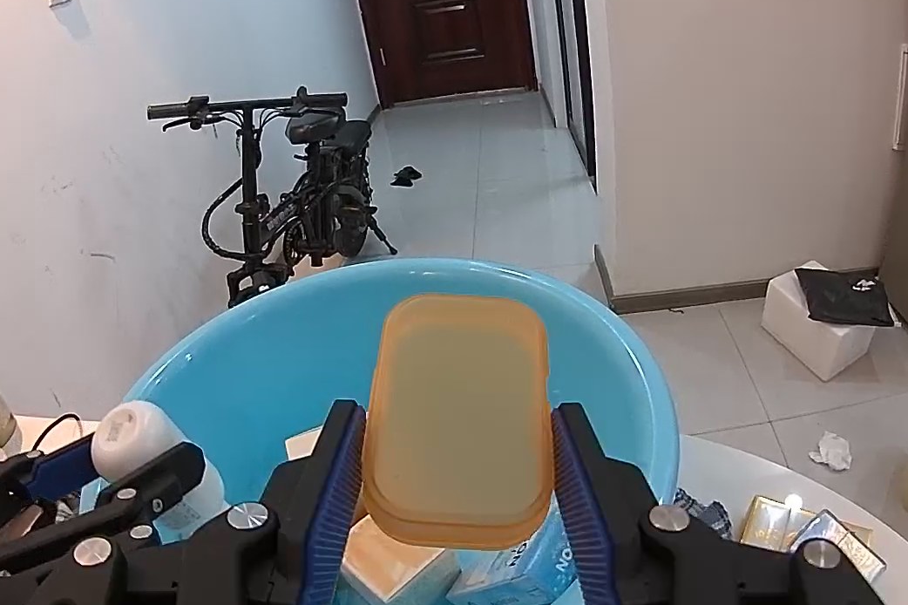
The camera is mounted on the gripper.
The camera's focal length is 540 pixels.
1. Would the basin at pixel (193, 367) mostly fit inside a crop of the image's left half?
yes
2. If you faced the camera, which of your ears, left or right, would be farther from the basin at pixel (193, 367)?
left
